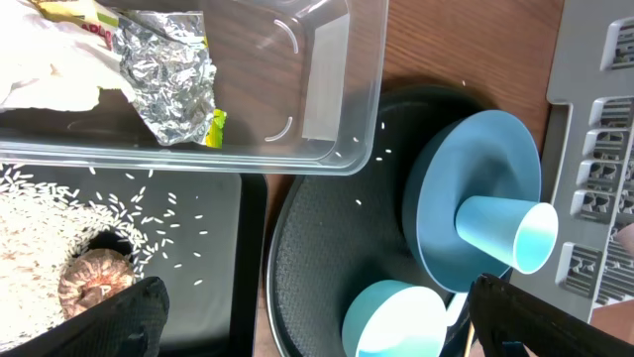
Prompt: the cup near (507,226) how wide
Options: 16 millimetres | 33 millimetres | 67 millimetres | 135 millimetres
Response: 67 millimetres

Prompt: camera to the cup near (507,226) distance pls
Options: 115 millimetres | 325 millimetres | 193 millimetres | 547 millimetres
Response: 325 millimetres

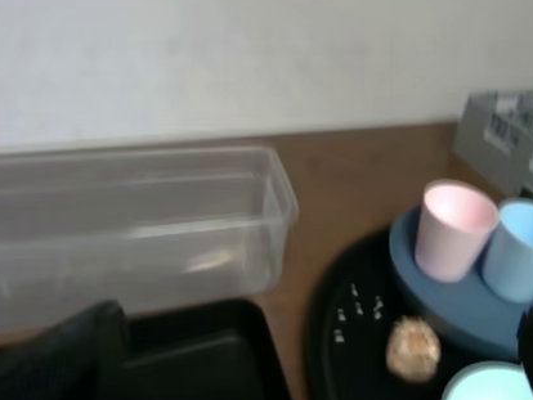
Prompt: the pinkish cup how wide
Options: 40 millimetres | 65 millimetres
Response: 65 millimetres

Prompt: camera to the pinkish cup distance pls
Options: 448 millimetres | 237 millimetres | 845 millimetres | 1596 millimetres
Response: 448 millimetres

